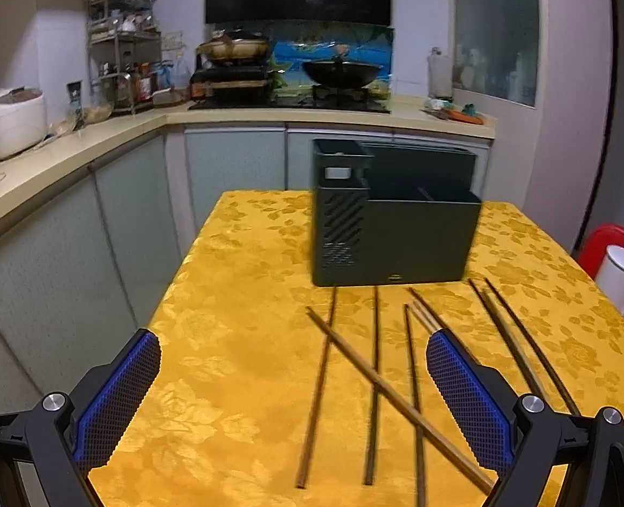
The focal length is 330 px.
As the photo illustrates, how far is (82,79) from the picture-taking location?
3.136ft

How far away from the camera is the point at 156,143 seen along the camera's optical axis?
1.015 m

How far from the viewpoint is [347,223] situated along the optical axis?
1.196ft

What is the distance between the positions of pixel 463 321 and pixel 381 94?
55.80 inches

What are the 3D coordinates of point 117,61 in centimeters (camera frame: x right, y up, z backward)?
(-73.6, 73.6, -95.5)

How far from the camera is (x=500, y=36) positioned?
876 mm

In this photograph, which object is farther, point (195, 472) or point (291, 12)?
point (291, 12)

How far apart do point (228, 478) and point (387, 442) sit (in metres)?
0.126

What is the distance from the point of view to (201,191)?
1.182 m

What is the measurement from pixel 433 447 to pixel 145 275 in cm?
103.4

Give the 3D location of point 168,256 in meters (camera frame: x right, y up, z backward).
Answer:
(-0.552, -0.015, -1.205)

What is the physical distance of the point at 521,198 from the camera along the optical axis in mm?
891

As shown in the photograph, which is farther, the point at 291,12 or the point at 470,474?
the point at 291,12

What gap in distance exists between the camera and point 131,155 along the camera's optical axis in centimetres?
85.5

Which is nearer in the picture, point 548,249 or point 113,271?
point 548,249

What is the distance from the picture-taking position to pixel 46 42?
69.2 centimetres

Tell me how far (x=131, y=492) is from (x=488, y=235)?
0.620m

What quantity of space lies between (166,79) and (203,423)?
1508 mm

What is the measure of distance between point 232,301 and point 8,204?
45.8cm

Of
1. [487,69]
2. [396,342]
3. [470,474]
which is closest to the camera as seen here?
[470,474]

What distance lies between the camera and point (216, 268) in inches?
17.00

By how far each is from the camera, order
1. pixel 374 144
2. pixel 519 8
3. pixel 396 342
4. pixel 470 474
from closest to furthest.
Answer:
pixel 470 474 → pixel 396 342 → pixel 374 144 → pixel 519 8

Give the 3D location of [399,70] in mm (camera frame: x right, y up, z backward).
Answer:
(443, 889, -1416)
